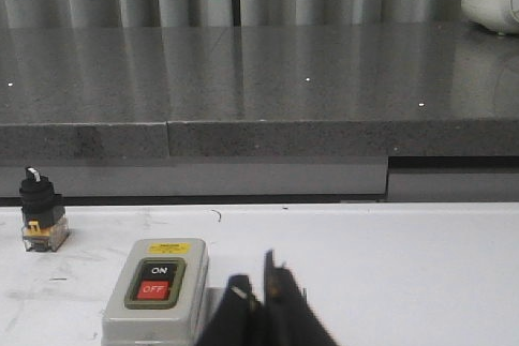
Prompt: By how much, and which way, is the grey switch box at [156, 303] off to the side of the gripper (inches)? Number only. Count right as positive.
Response: -2.5

Prompt: How much farther forward along the gripper's pointing direction is the grey switch box at [156, 303] than the fingertips (inches)? Number only.
Response: 7.0

